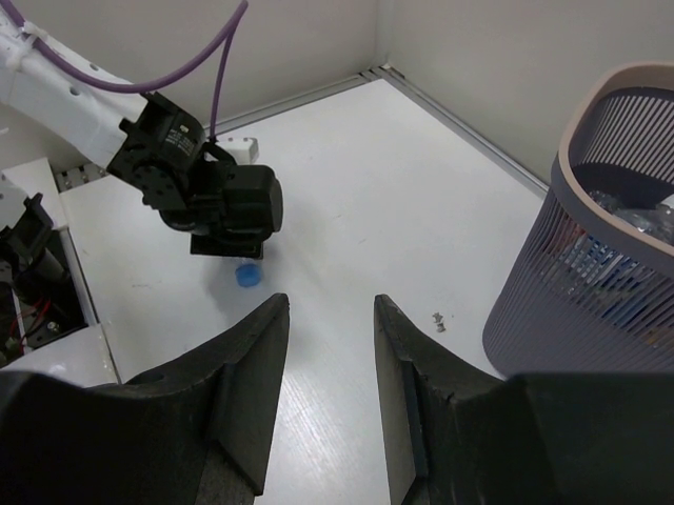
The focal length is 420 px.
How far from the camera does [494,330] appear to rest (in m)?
0.49

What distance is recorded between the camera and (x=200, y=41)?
2.464 ft

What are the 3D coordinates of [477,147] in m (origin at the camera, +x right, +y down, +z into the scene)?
(0.255, -0.198, 0.800)

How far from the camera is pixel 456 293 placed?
593mm

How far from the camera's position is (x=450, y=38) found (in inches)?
31.60

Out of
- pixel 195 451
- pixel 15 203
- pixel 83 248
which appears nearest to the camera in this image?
pixel 195 451

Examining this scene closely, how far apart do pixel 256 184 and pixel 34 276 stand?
14.18 inches

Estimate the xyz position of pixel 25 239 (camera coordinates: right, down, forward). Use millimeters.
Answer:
(-382, -12, 487)

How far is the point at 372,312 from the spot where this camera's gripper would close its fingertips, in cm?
42.8

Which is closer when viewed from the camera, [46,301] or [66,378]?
[66,378]

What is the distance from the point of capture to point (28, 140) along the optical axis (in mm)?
708

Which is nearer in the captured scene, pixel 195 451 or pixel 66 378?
pixel 195 451

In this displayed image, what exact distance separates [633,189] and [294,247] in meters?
0.45

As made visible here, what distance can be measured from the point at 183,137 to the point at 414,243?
1.262ft

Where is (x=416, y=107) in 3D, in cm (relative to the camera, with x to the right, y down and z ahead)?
(14.9, -30.2, 87.7)

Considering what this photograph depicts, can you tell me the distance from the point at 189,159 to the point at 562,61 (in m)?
0.58

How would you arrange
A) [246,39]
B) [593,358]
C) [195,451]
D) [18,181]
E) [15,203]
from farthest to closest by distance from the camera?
[246,39], [18,181], [15,203], [593,358], [195,451]

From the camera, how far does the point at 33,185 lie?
2.294 ft

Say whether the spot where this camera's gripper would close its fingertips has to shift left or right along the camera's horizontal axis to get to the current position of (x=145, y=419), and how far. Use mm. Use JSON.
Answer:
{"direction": "left", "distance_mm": 17}

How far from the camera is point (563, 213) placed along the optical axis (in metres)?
0.31

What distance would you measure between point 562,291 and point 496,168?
1.517 ft

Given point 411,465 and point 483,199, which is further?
point 483,199

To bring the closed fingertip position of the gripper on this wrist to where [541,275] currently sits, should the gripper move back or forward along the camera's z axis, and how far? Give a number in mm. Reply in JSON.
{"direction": "forward", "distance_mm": 212}

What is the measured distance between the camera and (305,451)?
460mm

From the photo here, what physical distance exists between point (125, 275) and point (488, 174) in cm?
62.6

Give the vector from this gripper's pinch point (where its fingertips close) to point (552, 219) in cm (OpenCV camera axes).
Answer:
(17.1, -4.3, 18.1)

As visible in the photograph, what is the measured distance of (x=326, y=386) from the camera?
0.51 meters
